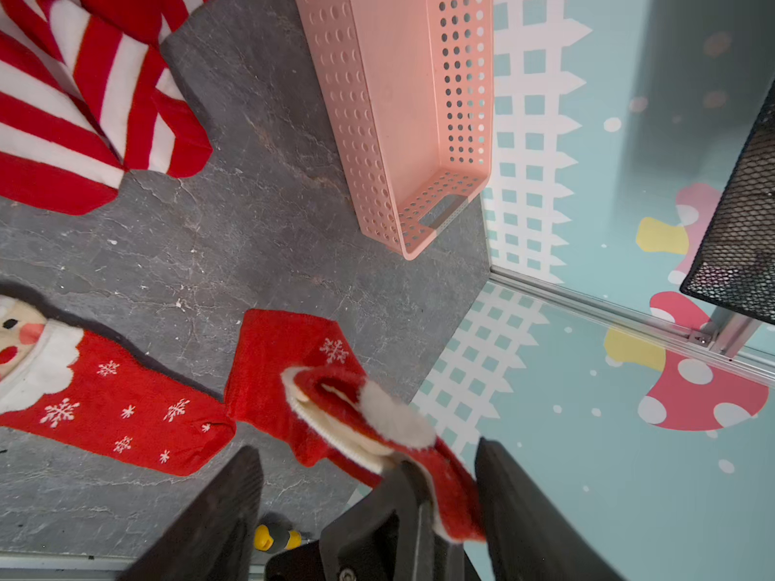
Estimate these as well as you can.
what's the forward distance to the basket at column 402, row 55 from the fingertips along the gripper's axis
Answer:
40.4 cm
If the end effector travels 5 cm straight along where it's pointed, does it stop short of the Santa sock at column 11, row 368? Answer yes or no.
Answer:
yes
The basket at column 402, row 55 is the target. How far do I shift sideways and vertically to align?
Answer:
right by 4.4 cm; up by 13.9 cm
Please say if the Santa sock at column 11, row 368 is on the left or right of the tool.
Answer:
left
